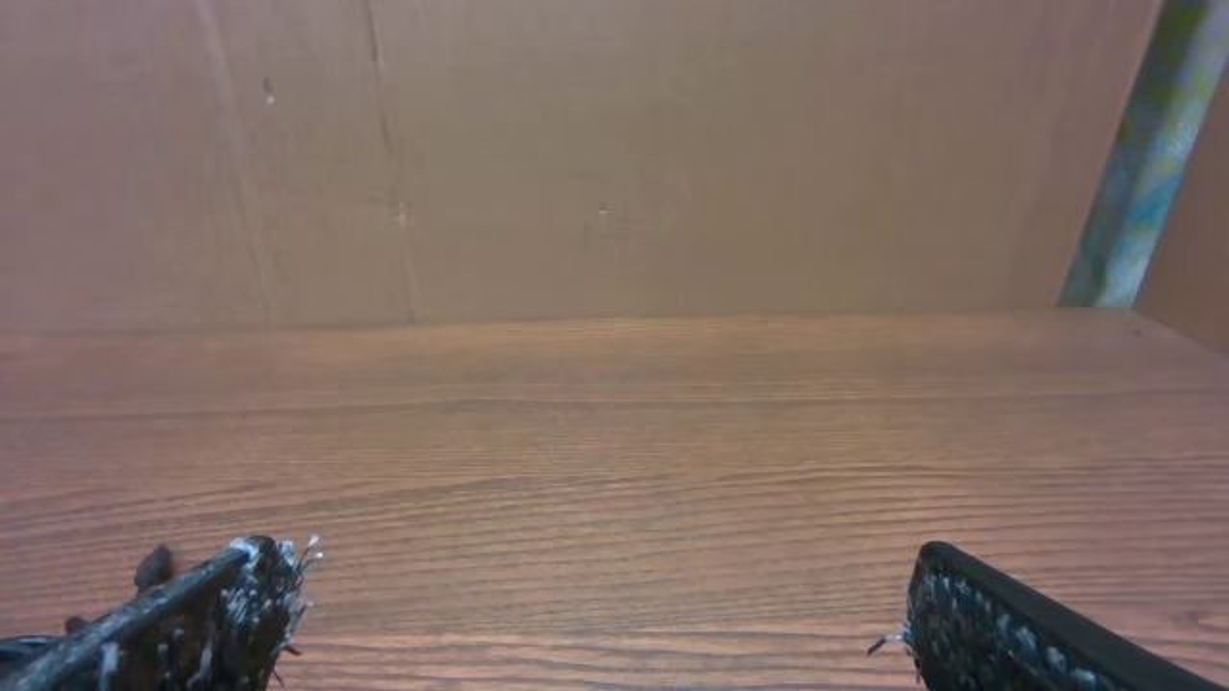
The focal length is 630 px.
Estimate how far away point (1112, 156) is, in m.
0.585
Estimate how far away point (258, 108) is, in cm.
55.3
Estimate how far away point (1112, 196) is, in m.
0.601
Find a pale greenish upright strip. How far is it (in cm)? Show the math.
Pixel: (1158, 133)
Opposite edges: (1114, 142), (1186, 168)
Span in pixels = sqrt((1186 - 1114)^2 + (168 - 142)^2) = 77 px
True span ≈ 7.1 cm
Distance = focal length * true span / span in pixels = 630 * 7.1 / 77 = 58.1 cm
